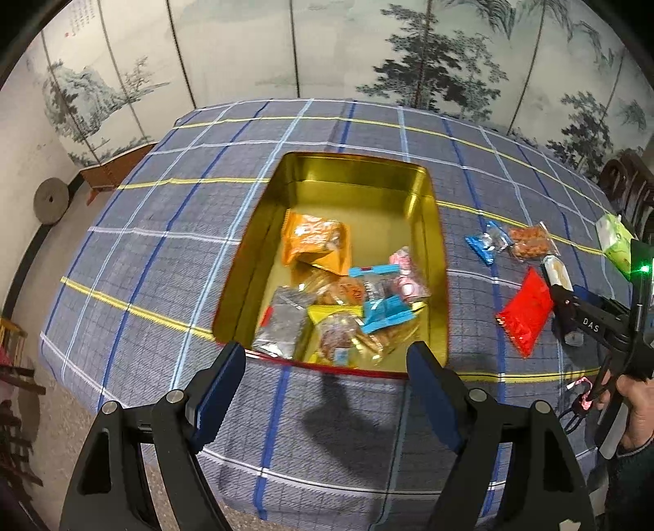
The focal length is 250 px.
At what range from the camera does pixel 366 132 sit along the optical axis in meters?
0.394

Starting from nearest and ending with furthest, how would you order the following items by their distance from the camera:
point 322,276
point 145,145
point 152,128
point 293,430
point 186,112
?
point 293,430
point 322,276
point 186,112
point 152,128
point 145,145

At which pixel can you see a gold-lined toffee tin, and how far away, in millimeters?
(360, 172), 290 millimeters

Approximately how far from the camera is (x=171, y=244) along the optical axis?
27.5cm

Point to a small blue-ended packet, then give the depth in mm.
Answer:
(486, 242), 249 mm

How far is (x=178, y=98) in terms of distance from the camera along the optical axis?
81.8 centimetres

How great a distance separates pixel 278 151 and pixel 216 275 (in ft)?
0.766

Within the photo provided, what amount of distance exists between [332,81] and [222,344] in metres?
1.050

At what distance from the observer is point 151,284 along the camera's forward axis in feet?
0.809

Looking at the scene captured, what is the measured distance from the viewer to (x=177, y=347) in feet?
0.692

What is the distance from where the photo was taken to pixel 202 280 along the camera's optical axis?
24.8 cm

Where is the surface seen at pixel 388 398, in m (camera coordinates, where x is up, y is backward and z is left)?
(-0.100, -0.188, -0.052)

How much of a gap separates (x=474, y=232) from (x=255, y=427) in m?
0.319

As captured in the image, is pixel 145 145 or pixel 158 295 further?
pixel 145 145

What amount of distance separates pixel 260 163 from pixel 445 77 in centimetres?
86.7

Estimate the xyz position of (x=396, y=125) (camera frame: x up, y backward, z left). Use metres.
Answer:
(0.296, -0.412, -0.137)

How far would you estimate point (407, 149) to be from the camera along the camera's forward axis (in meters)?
0.365

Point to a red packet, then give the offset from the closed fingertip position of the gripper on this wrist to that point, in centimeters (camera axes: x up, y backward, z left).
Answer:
(525, 310), offset (0.0, -7.5, -21.2)

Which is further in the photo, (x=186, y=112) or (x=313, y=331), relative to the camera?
(x=186, y=112)

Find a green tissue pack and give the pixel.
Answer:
(615, 241)

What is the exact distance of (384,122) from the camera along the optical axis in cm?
41.8
